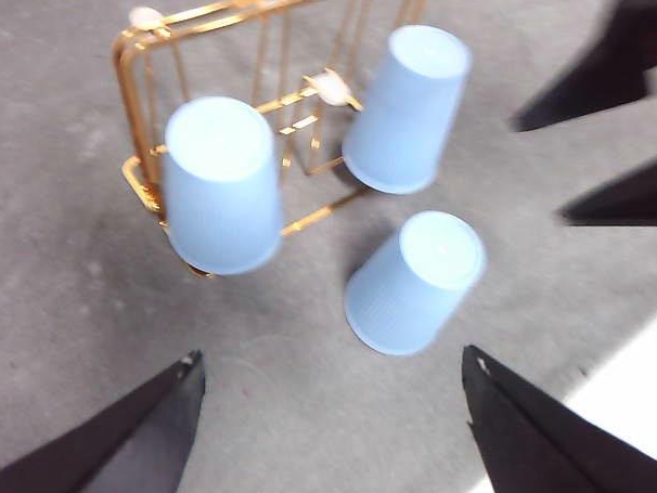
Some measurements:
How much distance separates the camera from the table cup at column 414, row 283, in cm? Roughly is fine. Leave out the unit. 31
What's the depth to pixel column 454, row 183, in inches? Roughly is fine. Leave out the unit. 19
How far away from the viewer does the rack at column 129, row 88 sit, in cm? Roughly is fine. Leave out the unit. 28
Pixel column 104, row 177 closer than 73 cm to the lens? Yes
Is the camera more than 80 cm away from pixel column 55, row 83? No
